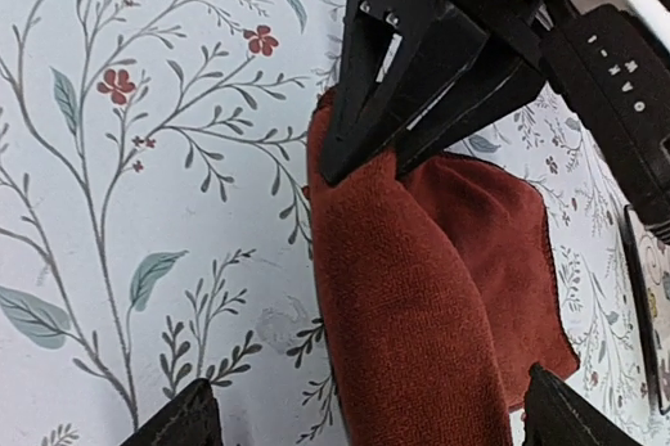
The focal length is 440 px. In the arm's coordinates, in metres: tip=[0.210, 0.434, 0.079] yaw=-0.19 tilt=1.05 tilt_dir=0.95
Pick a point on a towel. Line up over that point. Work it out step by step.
Towel: at (435, 275)
Where the gripper would land: (259, 391)
Offset right in the image ≈ 0.035 m
Offset up in the image ≈ 0.038 m
Image right, in the arm's axes = (cos(yaw), sin(yaw)) = (cos(-0.19), sin(-0.19)) = (0.982, -0.189)
Image up, in the arm's axes = (-sin(yaw), cos(yaw)) = (0.189, 0.982)
Move = offset right * image right + offset up * image up = 0.035 * (0.982, -0.189) + 0.038 * (0.189, 0.982) = (0.042, 0.031) m
New position = tip + move = (0.210, 0.434) + (0.042, 0.031) = (0.252, 0.465) m
Distance to move = sqrt(0.042^2 + 0.031^2) = 0.052 m
Lined up to begin with (within 0.02 m)? 0.052 >= 0.02, so no
